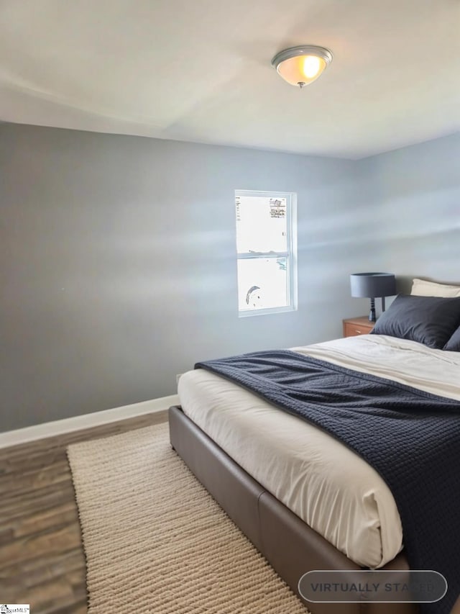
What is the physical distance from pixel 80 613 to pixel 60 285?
2.20 meters

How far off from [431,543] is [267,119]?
9.03ft

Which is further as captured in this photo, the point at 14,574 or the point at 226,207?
the point at 226,207

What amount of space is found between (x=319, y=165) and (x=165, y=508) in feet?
12.0

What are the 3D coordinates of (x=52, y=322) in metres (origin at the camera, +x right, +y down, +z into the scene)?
(-1.41, 0.12, 3.04)

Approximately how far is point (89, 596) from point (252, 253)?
307 cm

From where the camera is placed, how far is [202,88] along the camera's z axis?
2.30 meters

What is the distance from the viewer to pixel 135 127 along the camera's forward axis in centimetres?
298

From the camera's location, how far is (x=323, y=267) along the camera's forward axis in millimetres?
4340

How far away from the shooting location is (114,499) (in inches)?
87.9

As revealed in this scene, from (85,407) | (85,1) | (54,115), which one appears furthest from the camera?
(85,407)

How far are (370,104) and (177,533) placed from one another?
295 cm

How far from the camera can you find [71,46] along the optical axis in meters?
1.81

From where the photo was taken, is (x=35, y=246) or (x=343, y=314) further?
(x=343, y=314)

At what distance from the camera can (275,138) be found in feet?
11.3

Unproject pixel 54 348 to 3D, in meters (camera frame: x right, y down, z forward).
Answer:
(-1.39, 0.33, 3.06)

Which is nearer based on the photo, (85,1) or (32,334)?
(85,1)

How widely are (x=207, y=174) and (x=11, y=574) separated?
3.16 m

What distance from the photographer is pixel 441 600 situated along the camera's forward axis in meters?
1.31

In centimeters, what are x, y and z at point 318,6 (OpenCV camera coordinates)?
(36, -122, 156)

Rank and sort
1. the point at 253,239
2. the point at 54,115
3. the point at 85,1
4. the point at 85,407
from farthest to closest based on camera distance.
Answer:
the point at 253,239 > the point at 85,407 > the point at 54,115 > the point at 85,1

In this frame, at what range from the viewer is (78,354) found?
3148 millimetres

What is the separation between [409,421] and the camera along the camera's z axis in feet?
5.47
